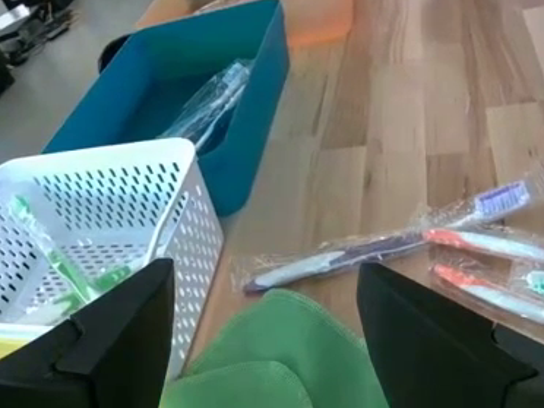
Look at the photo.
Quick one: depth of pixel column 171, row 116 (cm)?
51.2 centimeters.
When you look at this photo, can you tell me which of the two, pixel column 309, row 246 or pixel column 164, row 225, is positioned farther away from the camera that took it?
Pixel column 309, row 246.
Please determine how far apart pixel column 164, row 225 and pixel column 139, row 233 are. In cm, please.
12.9 centimeters.
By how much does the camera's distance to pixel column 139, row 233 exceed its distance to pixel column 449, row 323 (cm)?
30.9 centimeters.
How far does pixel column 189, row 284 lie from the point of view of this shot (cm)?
29.8 centimeters.
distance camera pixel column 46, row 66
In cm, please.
334.2 centimeters.
